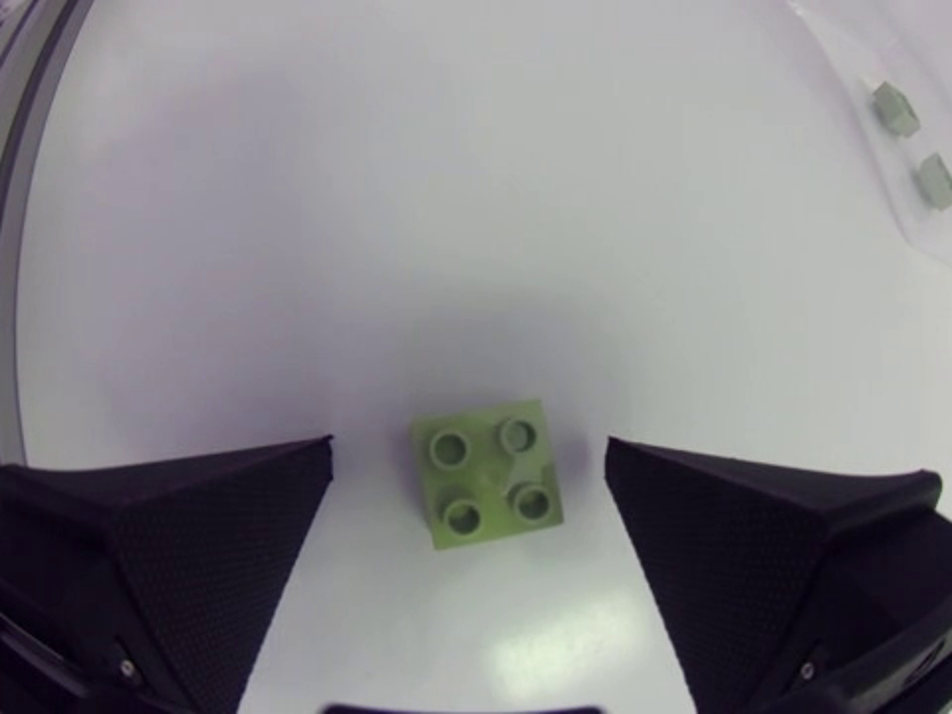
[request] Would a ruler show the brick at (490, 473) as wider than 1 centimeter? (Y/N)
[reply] Y
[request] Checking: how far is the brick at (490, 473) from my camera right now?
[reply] 10.3 centimeters
